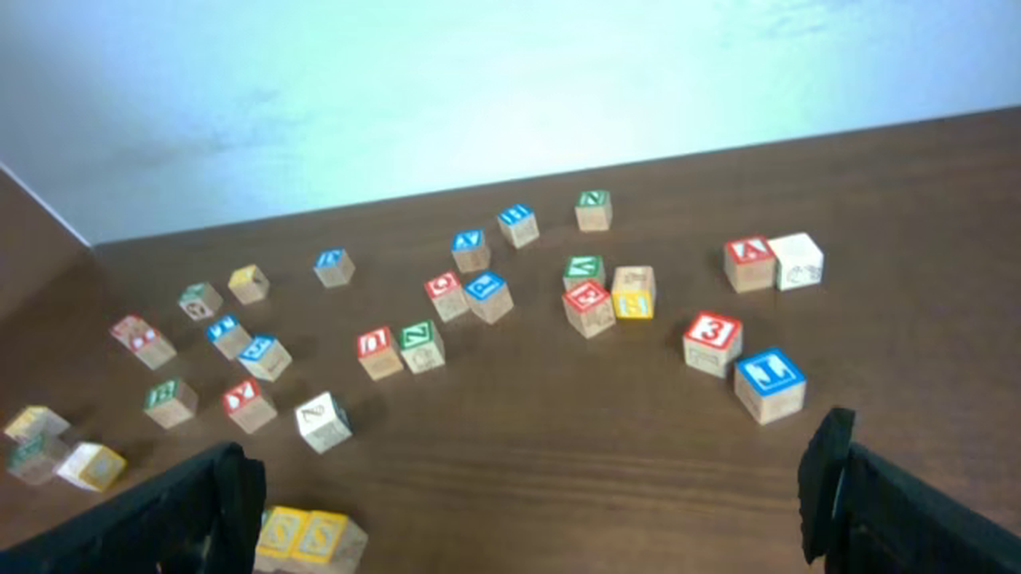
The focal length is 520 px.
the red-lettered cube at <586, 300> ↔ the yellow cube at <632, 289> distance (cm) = 3.8
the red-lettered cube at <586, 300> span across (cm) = 4.0
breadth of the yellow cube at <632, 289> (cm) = 3.4
